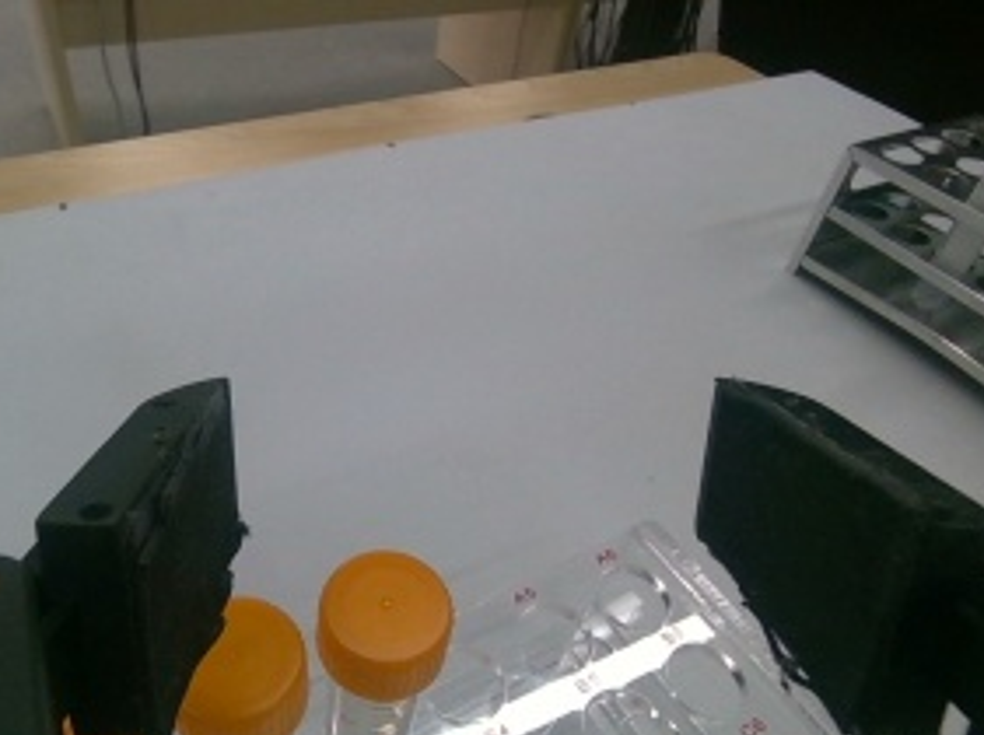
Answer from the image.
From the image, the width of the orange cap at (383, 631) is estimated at 1.9 cm.
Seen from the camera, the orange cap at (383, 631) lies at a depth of 11.3 cm.
